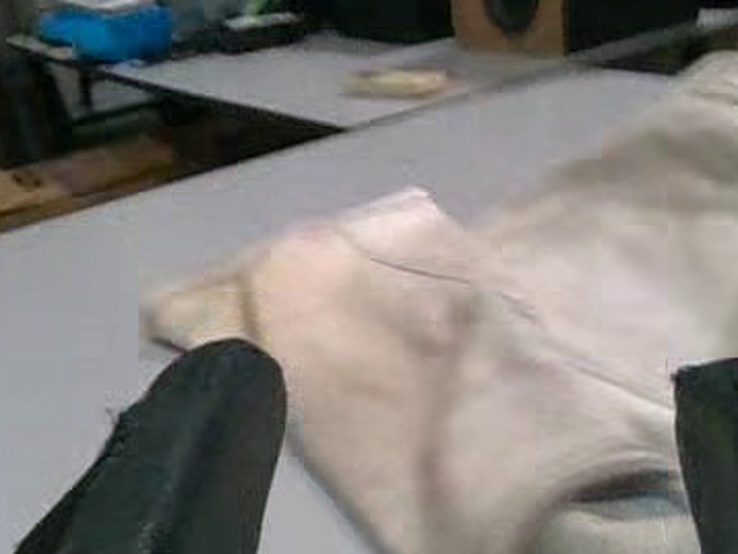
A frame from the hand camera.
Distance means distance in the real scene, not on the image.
- How far from the spot at x=369, y=216 is the spot at x=615, y=528?
- approximately 11.9 inches
- How far from the spot at x=569, y=275 is the spot at x=596, y=387?
- approximately 4.2 inches
- How far from the spot at x=329, y=102 is the spot at x=381, y=273?
- approximately 22.5 inches
- Camera distance of the spot at x=381, y=273?
- approximately 15.8 inches
- I'd like the distance from the camera to the spot at x=569, y=275.
- approximately 14.8 inches
- How far does the camera sit from the spot at x=615, y=528?
- approximately 8.1 inches
- what is distance of the spot at x=660, y=524 to the camera
- approximately 7.8 inches
- the depth at the spot at x=596, y=387?
- approximately 10.9 inches
